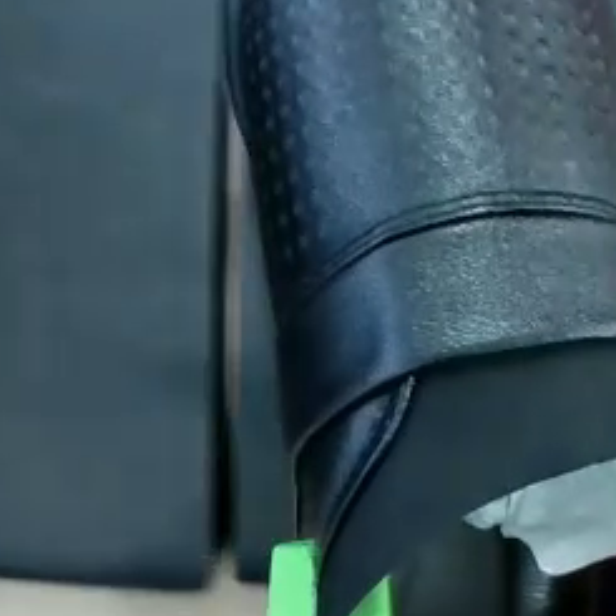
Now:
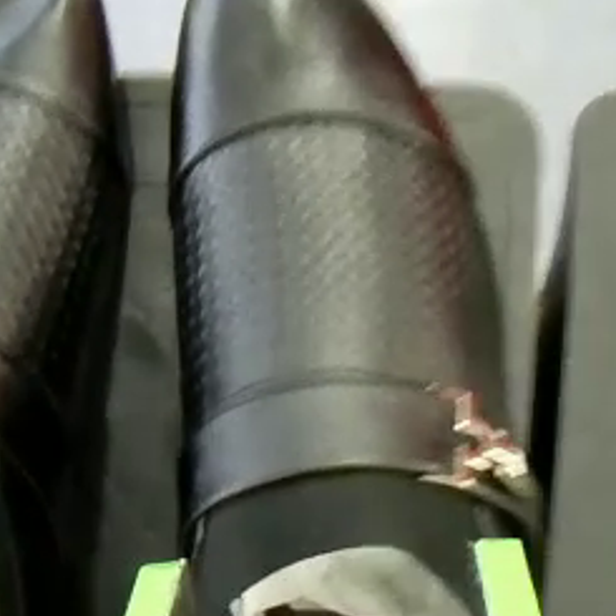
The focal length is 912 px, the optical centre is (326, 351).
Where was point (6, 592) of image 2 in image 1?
out of view
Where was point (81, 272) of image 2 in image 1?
out of view
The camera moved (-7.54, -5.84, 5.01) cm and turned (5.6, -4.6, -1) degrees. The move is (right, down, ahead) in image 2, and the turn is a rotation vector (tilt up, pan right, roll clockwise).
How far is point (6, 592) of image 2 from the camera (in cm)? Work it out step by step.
Same point in image 1: out of view, so can't triangulate
Depth ~ 19.5 cm
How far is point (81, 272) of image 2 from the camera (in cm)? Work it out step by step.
Same point in image 1: out of view, so can't triangulate
Depth ~ 24.3 cm
